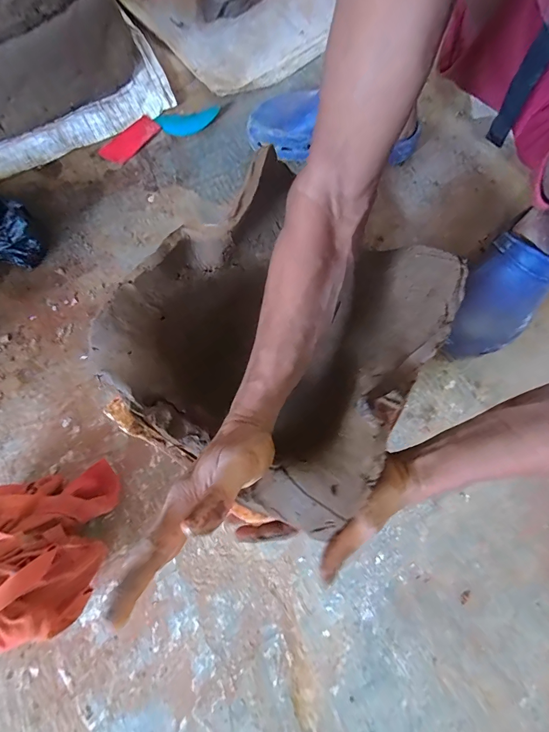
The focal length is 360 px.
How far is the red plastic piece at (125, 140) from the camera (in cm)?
62.5
